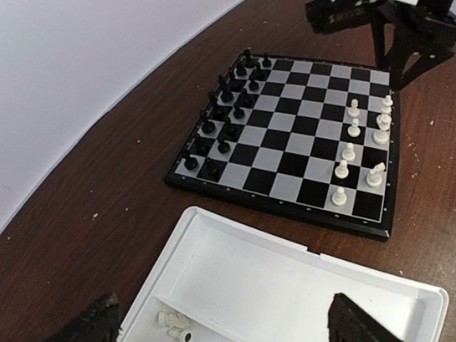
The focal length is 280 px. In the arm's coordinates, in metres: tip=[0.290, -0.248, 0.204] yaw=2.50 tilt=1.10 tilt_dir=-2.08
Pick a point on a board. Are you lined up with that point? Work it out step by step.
Board: pixel (289, 140)
Where the gripper would land if it went straight down: (273, 334)
Offset right in the picture: about 0.041 m
Offset up in the picture: about 0.224 m
Picture right, in the arm's axes = (cos(yaw), sin(yaw)) = (cos(2.50), sin(2.50)) = (-0.801, 0.598)
Picture up, in the arm's axes = (-sin(yaw), cos(yaw)) = (-0.598, -0.801)
Move = offset right * picture right + offset up * picture up = 0.041 * (-0.801, 0.598) + 0.224 * (-0.598, -0.801) = (-0.167, -0.155) m
New position = tip + move = (0.290, -0.248) + (-0.167, -0.155) = (0.123, -0.403) m
Distance to move = sqrt((-0.167)^2 + (-0.155)^2) = 0.228 m
Lined up (within 0.02 m)? 0.228 >= 0.02, so no
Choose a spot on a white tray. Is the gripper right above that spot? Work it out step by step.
White tray: pixel (256, 293)
Where the gripper would land if it went straight down: (273, 334)
Offset right in the picture: about -0.016 m
Offset up in the picture: about 0.044 m
Picture right, in the arm's axes = (cos(yaw), sin(yaw)) = (cos(2.50), sin(2.50)) = (-0.801, 0.598)
Picture up, in the arm's axes = (-sin(yaw), cos(yaw)) = (-0.598, -0.801)
Move = offset right * picture right + offset up * picture up = -0.016 * (-0.801, 0.598) + 0.044 * (-0.598, -0.801) = (-0.013, -0.045) m
New position = tip + move = (0.290, -0.248) + (-0.013, -0.045) = (0.277, -0.293) m
Distance to move = sqrt((-0.013)^2 + (-0.045)^2) = 0.047 m
Lined up (within 0.02 m)? 0.047 >= 0.02, so no
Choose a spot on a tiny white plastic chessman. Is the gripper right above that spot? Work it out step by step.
Tiny white plastic chessman: pixel (341, 170)
Where the gripper would land if it went straight down: (273, 334)
Offset right in the picture: about 0.093 m
Offset up in the picture: about 0.164 m
Picture right, in the arm's axes = (cos(yaw), sin(yaw)) = (cos(2.50), sin(2.50)) = (-0.801, 0.598)
Picture up, in the arm's axes = (-sin(yaw), cos(yaw)) = (-0.598, -0.801)
Move = offset right * picture right + offset up * picture up = 0.093 * (-0.801, 0.598) + 0.164 * (-0.598, -0.801) = (-0.173, -0.076) m
New position = tip + move = (0.290, -0.248) + (-0.173, -0.076) = (0.117, -0.324) m
Distance to move = sqrt((-0.173)^2 + (-0.076)^2) = 0.189 m
Lined up (within 0.02 m)? 0.189 >= 0.02, so no
